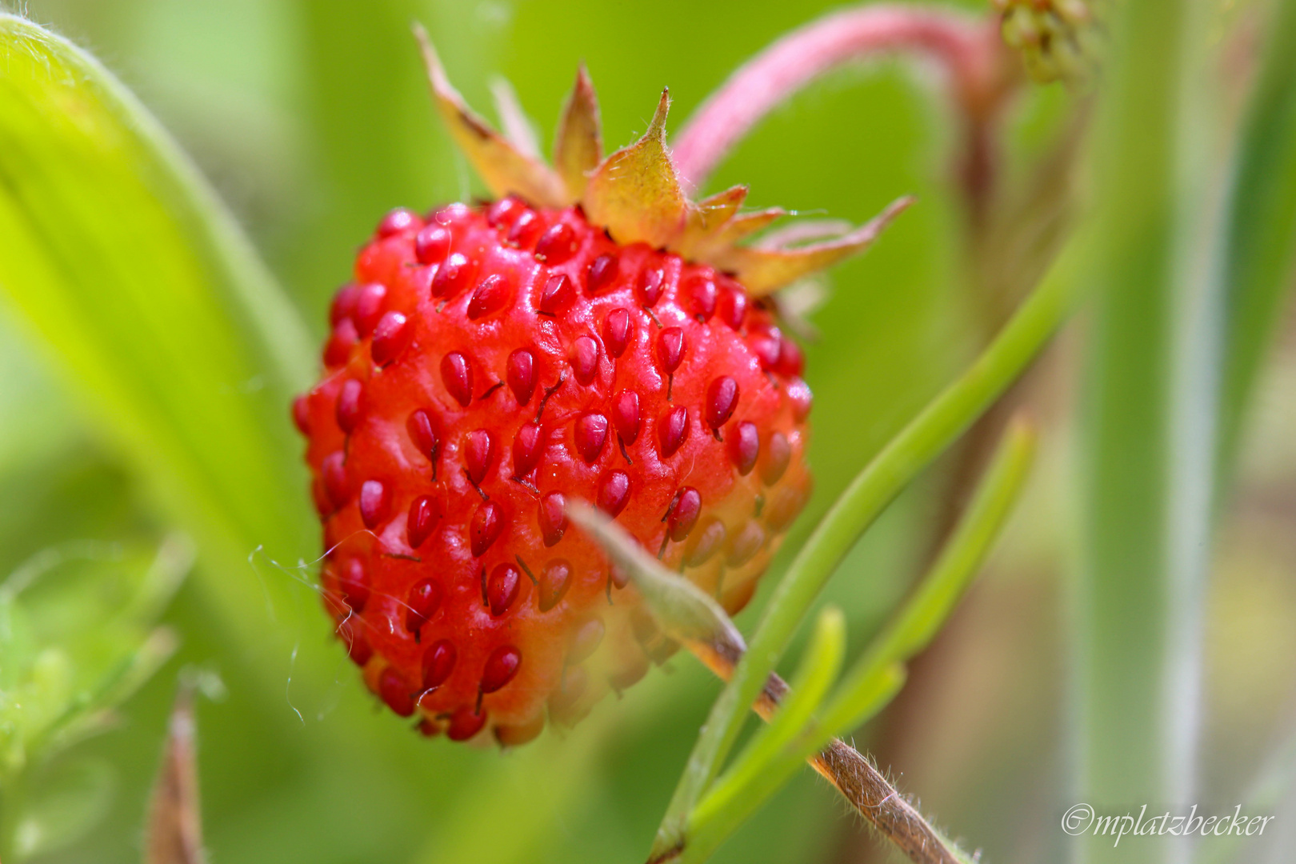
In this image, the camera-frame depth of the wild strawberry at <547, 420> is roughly 43 mm.
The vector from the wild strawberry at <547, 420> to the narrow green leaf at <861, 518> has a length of 8 mm.
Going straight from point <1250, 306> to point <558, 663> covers 22 mm.
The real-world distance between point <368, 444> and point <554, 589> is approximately 6 mm.
